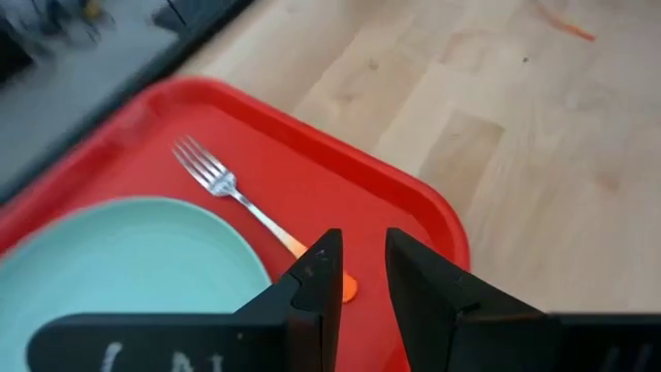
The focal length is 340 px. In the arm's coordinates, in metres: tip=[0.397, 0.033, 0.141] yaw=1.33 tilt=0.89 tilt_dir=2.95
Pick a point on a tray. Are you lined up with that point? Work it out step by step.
Tray: at (315, 182)
Going straight down, the gripper lands at: (360, 323)
Gap right in the picture ≈ -0.035 m
Gap up in the picture ≈ 0.118 m
Picture right, in the arm's axes = (cos(yaw), sin(yaw)) = (cos(1.33), sin(1.33)) = (0.238, 0.971)
Picture up, in the arm's axes = (-sin(yaw), cos(yaw)) = (-0.971, 0.238)
Move = gap right * picture right + gap up * picture up = -0.035 * (0.238, 0.971) + 0.118 * (-0.971, 0.238) = (-0.123, -0.006) m
Target = tip + move = (0.397, 0.033) + (-0.123, -0.006) = (0.274, 0.027) m
Distance to move = sqrt((-0.123)^2 + (-0.006)^2) = 0.123 m
Lined up (within 0.02 m)? 0.123 >= 0.02, so no
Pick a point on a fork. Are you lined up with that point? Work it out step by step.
Fork: at (200, 163)
Going straight down, the gripper lands at: (360, 323)
Gap right in the picture ≈ -0.145 m
Gap up in the picture ≈ 0.143 m
Picture right, in the arm's axes = (cos(yaw), sin(yaw)) = (cos(1.33), sin(1.33)) = (0.238, 0.971)
Picture up, in the arm's axes = (-sin(yaw), cos(yaw)) = (-0.971, 0.238)
Move = gap right * picture right + gap up * picture up = -0.145 * (0.238, 0.971) + 0.143 * (-0.971, 0.238) = (-0.173, -0.107) m
Target = tip + move = (0.397, 0.033) + (-0.173, -0.107) = (0.224, -0.074) m
Distance to move = sqrt((-0.173)^2 + (-0.107)^2) = 0.203 m
Lined up (within 0.02 m)? 0.203 >= 0.02, so no
